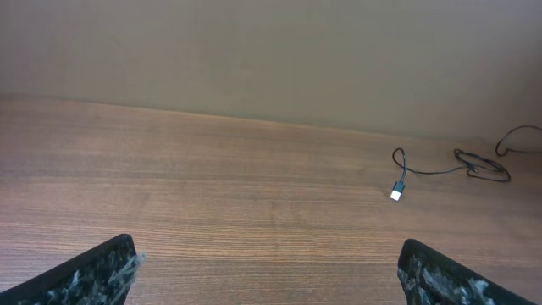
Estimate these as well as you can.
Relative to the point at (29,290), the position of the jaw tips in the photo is higher.
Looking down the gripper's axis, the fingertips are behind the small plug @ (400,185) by 31 cm.
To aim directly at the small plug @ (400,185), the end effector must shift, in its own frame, down.
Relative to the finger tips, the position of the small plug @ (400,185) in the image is higher.
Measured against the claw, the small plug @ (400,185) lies right.
